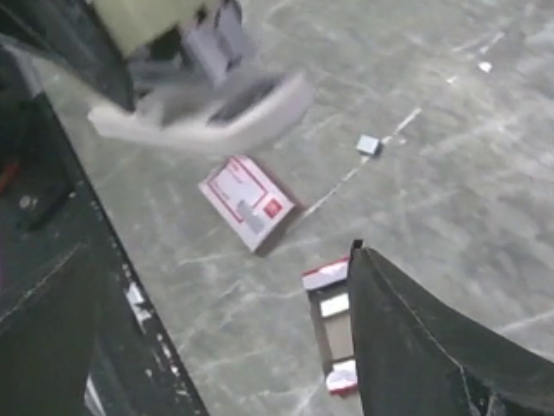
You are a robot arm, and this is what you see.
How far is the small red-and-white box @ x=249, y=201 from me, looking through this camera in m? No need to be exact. 0.43 metres
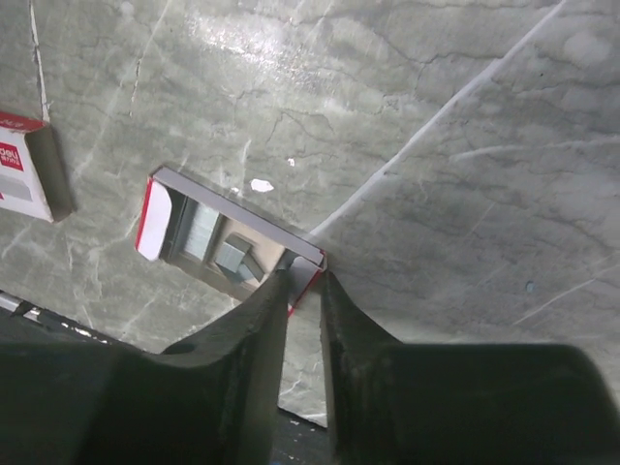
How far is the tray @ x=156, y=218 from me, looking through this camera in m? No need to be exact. 0.14 metres
